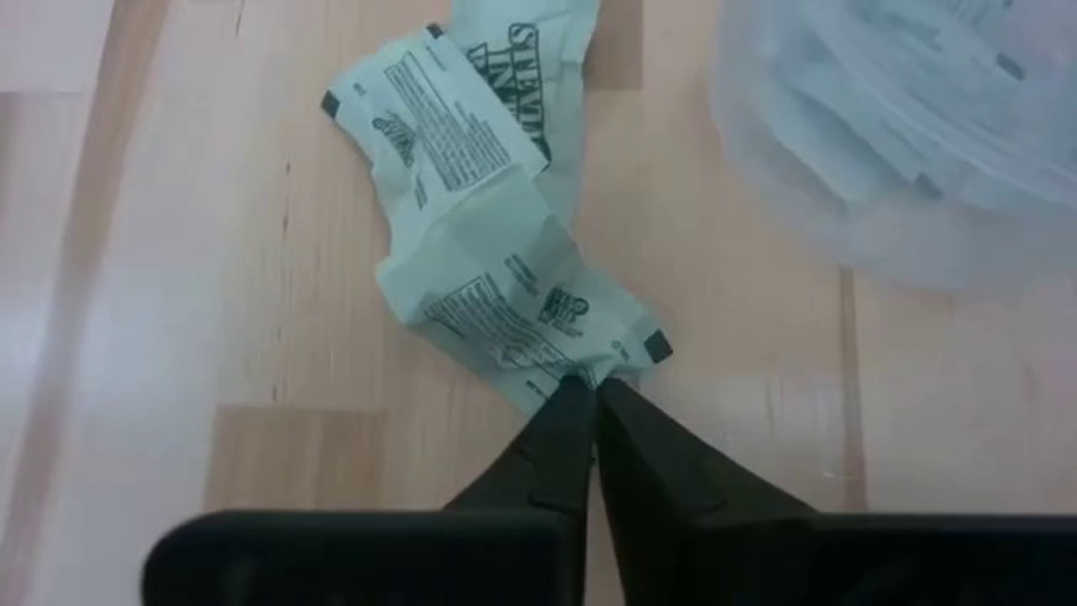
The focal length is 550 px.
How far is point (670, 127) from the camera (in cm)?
10.3
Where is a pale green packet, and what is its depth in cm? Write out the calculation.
Position in the image: (495, 292)
Edge pixels: (438, 219), (578, 374)
Span in the image = √((578 − 438)² + (374 − 219)²) = 209 px
Real span ≈ 3.7 cm
Depth = focal length × real span ÷ span in the image = 550 × 3.7 ÷ 209 = 9.7 cm
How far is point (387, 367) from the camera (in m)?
0.100
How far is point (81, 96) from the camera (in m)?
0.112
